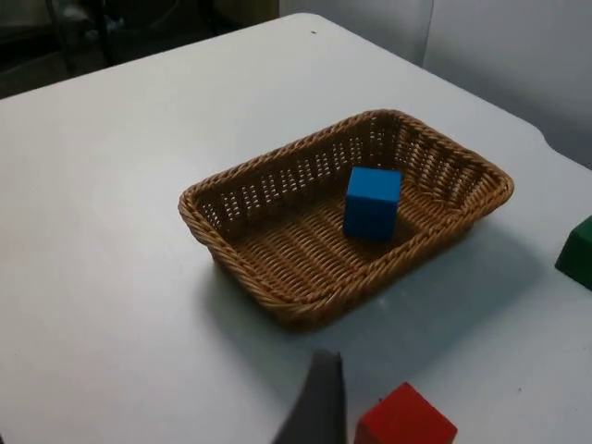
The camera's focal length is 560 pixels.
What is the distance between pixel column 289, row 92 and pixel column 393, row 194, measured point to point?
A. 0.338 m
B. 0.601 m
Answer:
A
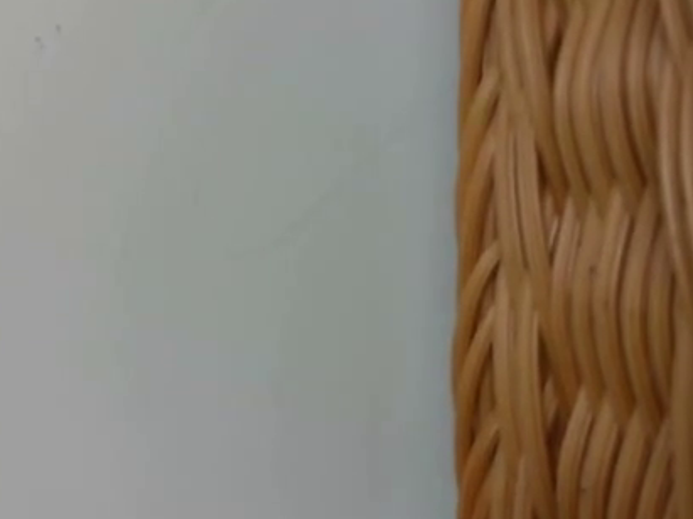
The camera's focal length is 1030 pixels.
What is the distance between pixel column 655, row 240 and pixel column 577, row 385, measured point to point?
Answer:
0.019 m
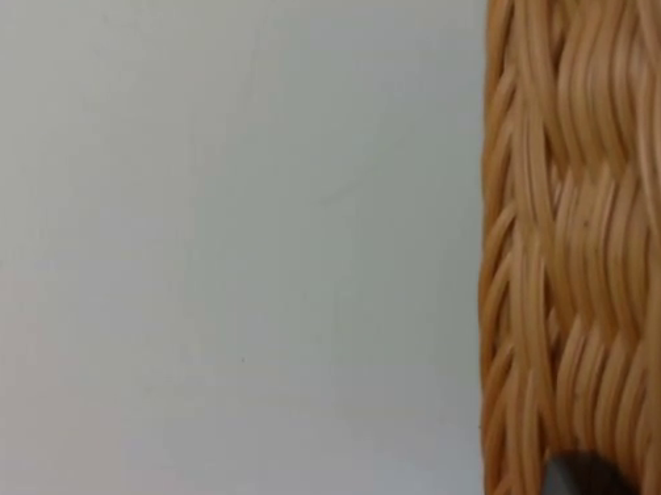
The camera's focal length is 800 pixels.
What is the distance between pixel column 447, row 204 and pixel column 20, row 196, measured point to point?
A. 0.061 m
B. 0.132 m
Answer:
B
